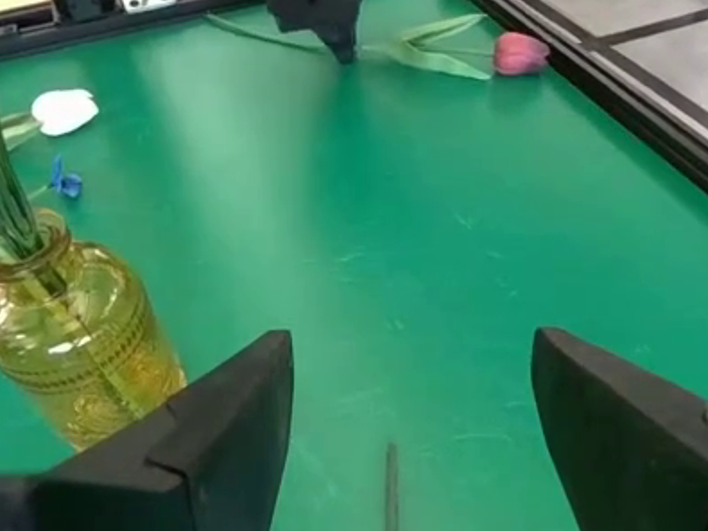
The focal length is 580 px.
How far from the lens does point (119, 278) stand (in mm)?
234

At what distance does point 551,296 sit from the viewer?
335mm

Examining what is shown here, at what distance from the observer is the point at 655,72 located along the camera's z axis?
203.0 centimetres

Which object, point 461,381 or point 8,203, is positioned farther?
point 461,381

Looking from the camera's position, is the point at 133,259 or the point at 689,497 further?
the point at 133,259

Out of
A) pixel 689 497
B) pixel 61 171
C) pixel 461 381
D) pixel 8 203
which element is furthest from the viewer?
pixel 61 171

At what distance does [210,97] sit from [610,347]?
14.31 inches

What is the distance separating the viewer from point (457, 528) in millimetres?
255

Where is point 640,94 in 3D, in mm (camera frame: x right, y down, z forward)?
(219, -131, 441)

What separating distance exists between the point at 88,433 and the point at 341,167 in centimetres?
24.4

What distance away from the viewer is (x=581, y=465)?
8.7 centimetres

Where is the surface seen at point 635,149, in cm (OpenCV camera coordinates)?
(20.4, -8.4, 42.0)

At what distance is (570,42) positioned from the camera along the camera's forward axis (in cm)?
49.6

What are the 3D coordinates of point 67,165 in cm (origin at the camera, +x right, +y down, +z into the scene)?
(-21.6, -7.5, 43.1)

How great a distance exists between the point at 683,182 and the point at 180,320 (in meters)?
0.344

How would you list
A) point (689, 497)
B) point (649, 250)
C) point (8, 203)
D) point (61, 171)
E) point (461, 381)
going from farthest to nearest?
point (61, 171)
point (649, 250)
point (461, 381)
point (8, 203)
point (689, 497)

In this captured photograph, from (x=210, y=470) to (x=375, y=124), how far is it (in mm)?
411

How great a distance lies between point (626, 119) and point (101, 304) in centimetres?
39.2

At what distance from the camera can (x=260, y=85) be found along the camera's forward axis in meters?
0.496

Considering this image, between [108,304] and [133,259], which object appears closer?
[108,304]

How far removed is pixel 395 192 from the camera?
39.7 centimetres

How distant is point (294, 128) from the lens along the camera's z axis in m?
0.452

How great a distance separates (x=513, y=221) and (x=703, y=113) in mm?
1864
